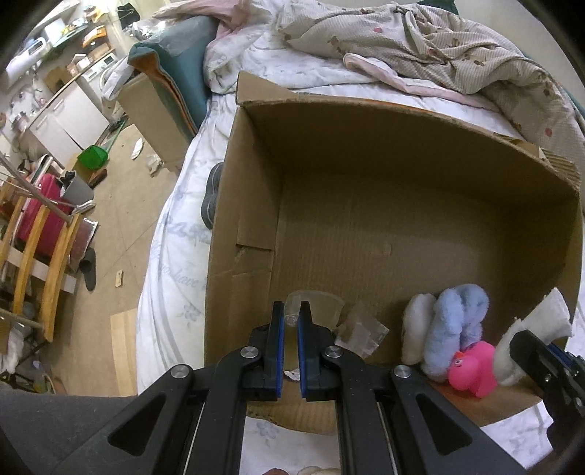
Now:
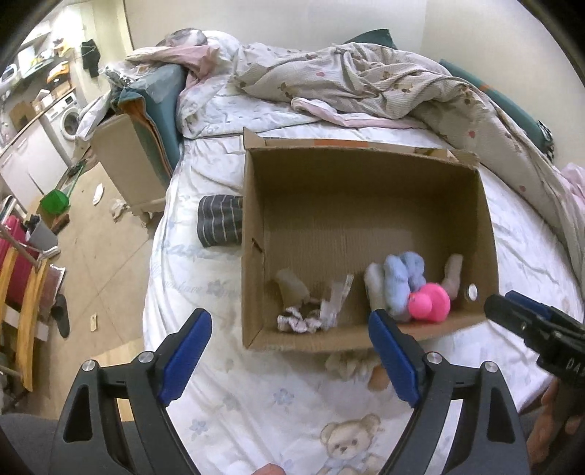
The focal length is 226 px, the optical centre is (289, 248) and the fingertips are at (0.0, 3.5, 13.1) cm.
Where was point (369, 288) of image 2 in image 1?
[406, 329]
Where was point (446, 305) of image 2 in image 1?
[495, 378]
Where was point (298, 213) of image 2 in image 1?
[330, 200]
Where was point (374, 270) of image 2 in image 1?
[420, 306]
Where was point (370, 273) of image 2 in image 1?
[415, 309]
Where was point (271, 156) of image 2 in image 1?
[280, 115]
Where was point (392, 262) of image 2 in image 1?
[447, 305]
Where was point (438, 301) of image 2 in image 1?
[486, 372]
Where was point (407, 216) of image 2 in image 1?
[477, 230]
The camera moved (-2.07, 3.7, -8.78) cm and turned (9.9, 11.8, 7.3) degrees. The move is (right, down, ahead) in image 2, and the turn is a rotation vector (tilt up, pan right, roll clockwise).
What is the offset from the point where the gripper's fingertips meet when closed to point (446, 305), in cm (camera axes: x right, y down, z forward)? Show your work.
Same point in image 1: (495, 378)
Lens distortion: too large to triangulate
Estimated depth ≈ 19.6 cm
Right of the camera ≈ 17.0 cm
Down from the camera ≈ 6.1 cm
From the fingertips = (right, down, depth) − fingertips = (17.0, 6.1, 19.6) − (0.0, 3.5, 13.1) = (17.0, 2.6, 6.5) cm
Between the fingers? no
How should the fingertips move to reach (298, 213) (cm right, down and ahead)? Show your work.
Same point in image 1: (330, 200)
Lens distortion: small
Corrected for the turn = (330, 200) rotated by (-9.9, -11.8, -7.3) degrees = (279, 238)
Disparity in y = 238 − 213 = 25 px
Pixels from centre = 238 − 248 = -10 px
Depth = (focal length × move down − pixels from centre × move ahead) ÷ disparity = (226 × 3.7 − (-10) × (-8.78)) ÷ 25 = (836.2 − 87.8) ÷ 25 = 748.4 ÷ 25 = 29.9 cm
Right of the camera = (x − centre x) × depth ÷ focal length = (298 − 289) × 29.9 ÷ 226 = 1.2 cm
Down from the camera = (y − centre y) × depth ÷ focal length = (213 − 248) × 29.9 ÷ 226 = -4.6 cm
From the fingertips = (right, down, depth) − fingertips = (1.2, -4.6, 29.9) − (0.0, 3.5, 13.1) = (1.2, -8.1, 16.8) cm
Between the fingers? no
